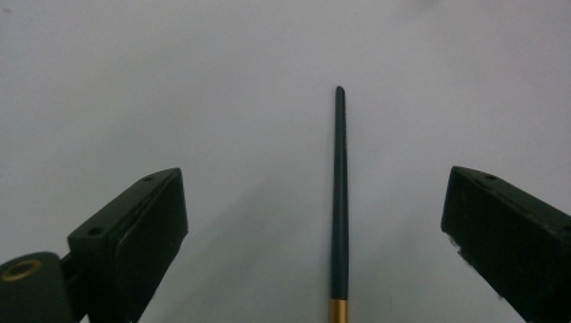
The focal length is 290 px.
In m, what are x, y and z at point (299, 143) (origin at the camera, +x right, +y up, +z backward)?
(0.008, 0.010, -0.160)

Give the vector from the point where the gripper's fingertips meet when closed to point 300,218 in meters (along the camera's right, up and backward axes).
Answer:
(-0.002, -0.021, -0.035)

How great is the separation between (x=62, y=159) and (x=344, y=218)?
14.4 cm

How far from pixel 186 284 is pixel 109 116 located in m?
0.095

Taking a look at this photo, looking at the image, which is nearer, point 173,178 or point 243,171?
point 173,178

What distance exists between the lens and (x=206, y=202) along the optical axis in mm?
145

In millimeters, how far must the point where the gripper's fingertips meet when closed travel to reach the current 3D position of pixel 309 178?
41

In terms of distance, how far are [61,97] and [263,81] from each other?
10.8cm

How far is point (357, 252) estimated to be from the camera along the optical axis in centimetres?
14.6

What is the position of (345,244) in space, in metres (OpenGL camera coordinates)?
(0.030, -0.041, -0.145)

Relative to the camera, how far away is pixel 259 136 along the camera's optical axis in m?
0.159

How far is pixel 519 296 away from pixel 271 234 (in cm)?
9.7

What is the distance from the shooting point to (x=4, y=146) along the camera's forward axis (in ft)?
0.470

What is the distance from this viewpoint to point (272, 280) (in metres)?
0.138

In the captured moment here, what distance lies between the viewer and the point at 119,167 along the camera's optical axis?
14.6cm

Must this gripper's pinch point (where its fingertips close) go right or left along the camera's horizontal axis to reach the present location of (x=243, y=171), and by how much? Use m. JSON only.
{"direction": "left", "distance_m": 0.032}

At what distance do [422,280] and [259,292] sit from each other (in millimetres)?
81

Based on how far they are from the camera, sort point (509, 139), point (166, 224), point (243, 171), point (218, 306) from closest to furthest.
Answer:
point (166, 224), point (218, 306), point (243, 171), point (509, 139)

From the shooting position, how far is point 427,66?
18.6 cm

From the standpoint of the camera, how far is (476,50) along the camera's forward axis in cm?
19.4

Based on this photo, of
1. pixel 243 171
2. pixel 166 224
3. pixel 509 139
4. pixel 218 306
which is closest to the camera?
pixel 166 224

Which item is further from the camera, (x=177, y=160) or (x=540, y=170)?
(x=540, y=170)

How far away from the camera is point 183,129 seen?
0.156m

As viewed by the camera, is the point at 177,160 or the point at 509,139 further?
the point at 509,139

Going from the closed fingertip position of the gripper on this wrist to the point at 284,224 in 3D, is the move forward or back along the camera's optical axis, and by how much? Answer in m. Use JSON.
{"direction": "forward", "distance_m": 0.033}

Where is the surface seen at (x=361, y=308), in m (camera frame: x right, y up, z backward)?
(0.036, -0.070, -0.138)

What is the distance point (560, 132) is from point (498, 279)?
0.164 meters
